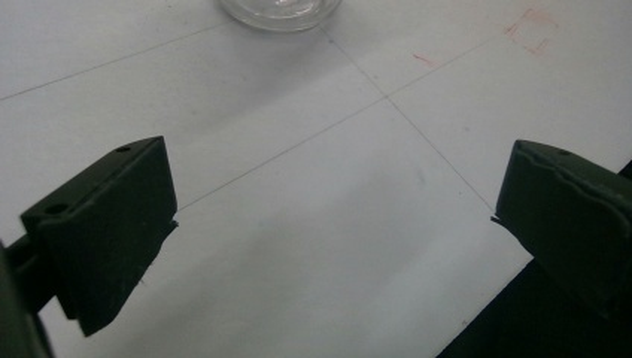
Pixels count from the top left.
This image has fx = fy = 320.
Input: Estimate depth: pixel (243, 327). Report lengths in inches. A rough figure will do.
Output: 5 inches.
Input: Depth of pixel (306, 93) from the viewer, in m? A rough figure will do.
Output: 0.17 metres.
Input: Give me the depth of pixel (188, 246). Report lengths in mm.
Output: 130 millimetres.
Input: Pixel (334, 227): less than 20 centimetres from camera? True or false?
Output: True.
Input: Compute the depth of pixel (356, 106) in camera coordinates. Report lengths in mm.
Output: 175 millimetres.
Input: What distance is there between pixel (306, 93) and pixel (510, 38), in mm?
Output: 153 millimetres.
